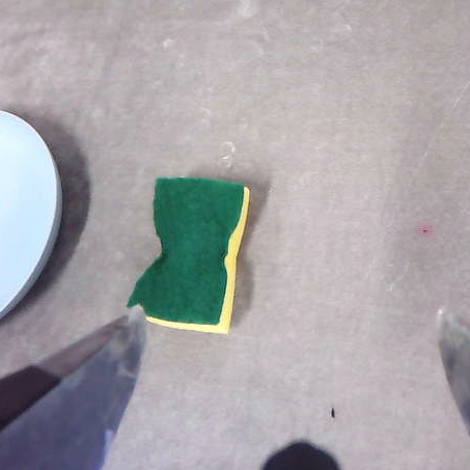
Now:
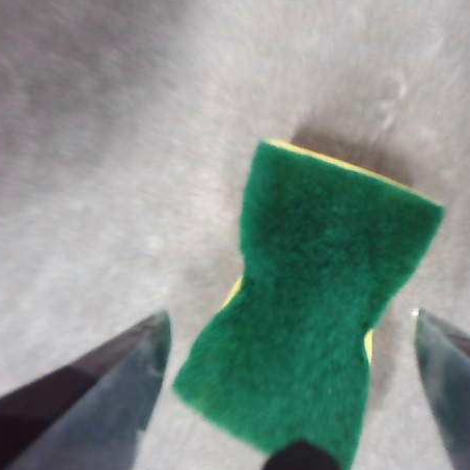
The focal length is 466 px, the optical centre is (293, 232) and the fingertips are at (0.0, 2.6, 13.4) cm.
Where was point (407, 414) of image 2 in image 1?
[264, 308]
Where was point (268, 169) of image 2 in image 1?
[161, 188]
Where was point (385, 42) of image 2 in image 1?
[221, 130]
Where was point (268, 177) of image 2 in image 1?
[161, 192]
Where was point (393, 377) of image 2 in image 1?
[254, 290]
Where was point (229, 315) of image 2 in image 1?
[153, 263]
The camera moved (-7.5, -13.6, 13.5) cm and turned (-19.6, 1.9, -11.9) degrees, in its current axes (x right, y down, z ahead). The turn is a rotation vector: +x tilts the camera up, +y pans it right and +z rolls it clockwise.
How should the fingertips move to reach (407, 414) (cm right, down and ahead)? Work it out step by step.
Match in image 1: (264, 308)
Lens distortion: small
Corrected for the turn = (264, 308) rotated by (19.6, -1.9, 11.9) degrees = (250, 139)
Disparity in y = 139 - 414 = -275 px
Pixels from centre = 139 - 232 = -93 px
Depth = (focal length · move down - pixels from centre · move ahead) / disparity = (466 · (-13.6) - (-93) · 13.5) / (-275) = (-6337.6 - (-1255.5)) / (-275) = -5082.1 / (-275) = 18.5 cm
Right of the camera = (x - centre x) · depth / focal length = (407 - 293) · 18.5 / 466 = 4.5 cm
Down from the camera = (y - centre y) · depth / focal length = (414 - 232) · 18.5 / 466 = 7.2 cm
From the fingertips = (right, down, depth) - fingertips = (4.5, 7.2, 18.5) - (0.0, 2.6, 13.4) = (4.5, 4.6, 5.1) cm
Between the fingers? no
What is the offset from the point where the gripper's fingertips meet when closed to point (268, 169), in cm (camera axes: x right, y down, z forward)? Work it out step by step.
Match in image 1: (161, 188)
Lens distortion: small
Corrected for the turn = (161, 188) rotated by (19.6, -1.9, 11.9) degrees = (160, -18)
Disparity in y = -18 - 169 = -187 px
Pixels from centre = -18 - 232 = -250 px
Depth = (focal length · move down - pixels from centre · move ahead) / disparity = (466 · (-13.6) - (-250) · 13.5) / (-187) = (-6337.6 - (-3375)) / (-187) = -2962.6 / (-187) = 15.8 cm
Right of the camera = (x - centre x) · depth / focal length = (268 - 293) · 15.8 / 466 = -0.8 cm
Down from the camera = (y - centre y) · depth / focal length = (169 - 232) · 15.8 / 466 = -2.1 cm
From the fingertips = (right, down, depth) - fingertips = (-0.8, -2.1, 15.8) - (0.0, 2.6, 13.4) = (-0.8, -4.7, 2.4) cm
Between the fingers? no
